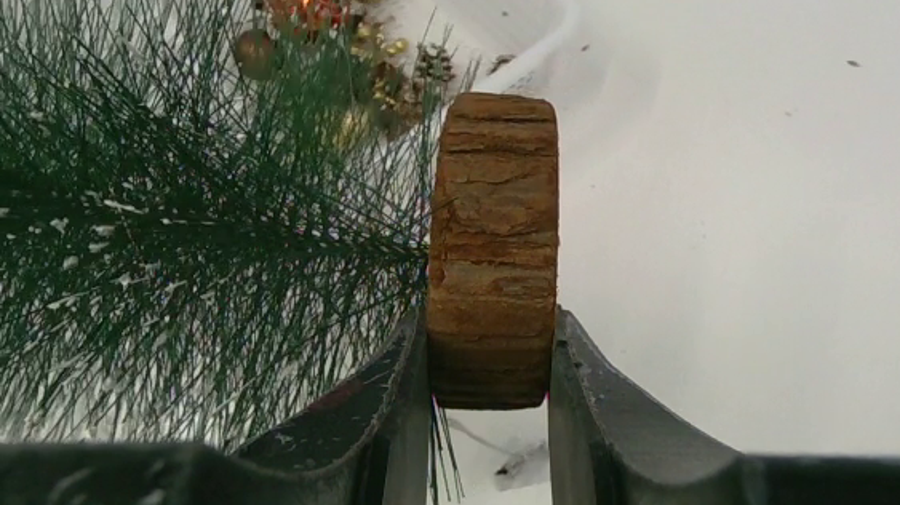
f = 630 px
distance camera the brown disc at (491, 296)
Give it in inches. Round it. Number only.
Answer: 5
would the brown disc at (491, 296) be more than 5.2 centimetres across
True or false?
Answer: false
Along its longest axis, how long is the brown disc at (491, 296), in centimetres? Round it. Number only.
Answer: 7
